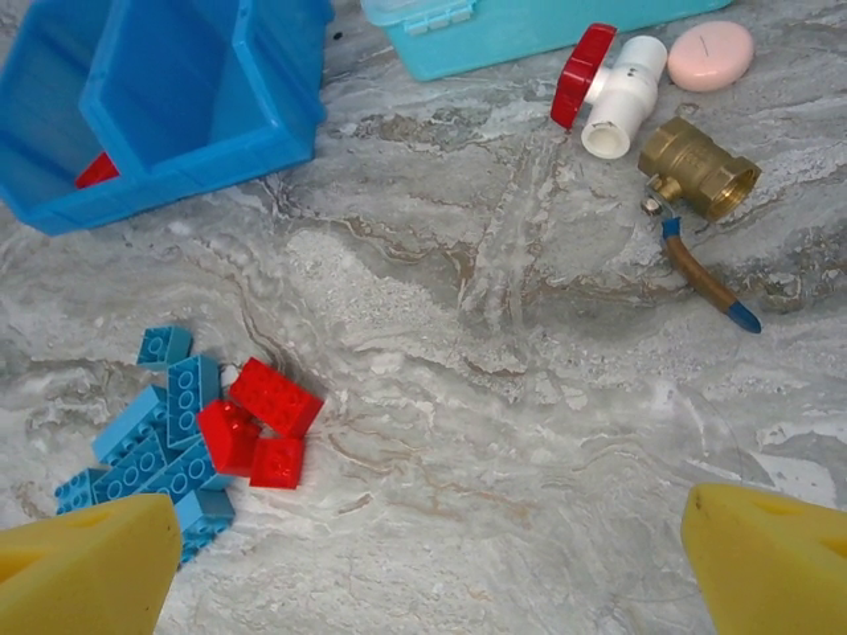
- A hand sweeping in sideways from the left side of the frame would come level with which one first, the brass fitting or the red lego at (274, 400)?
- the red lego
- If this photo were flipped upside down, would the brass fitting appear above the pink disc?
- yes
- If the hand sits mid-frame, which side of it, left or right, has more room to spare because of the pink disc?
- left
- If you counted objects on each side of the photo's vertical midline, which side's count, left or right, would leave out the PVC ball valve?
- left
- In a left-to-right mirrored copy of this picture, which half holds the pink disc: left or right?
- left
- Would the PVC ball valve survive a crop that discards the right half of the image?
- no
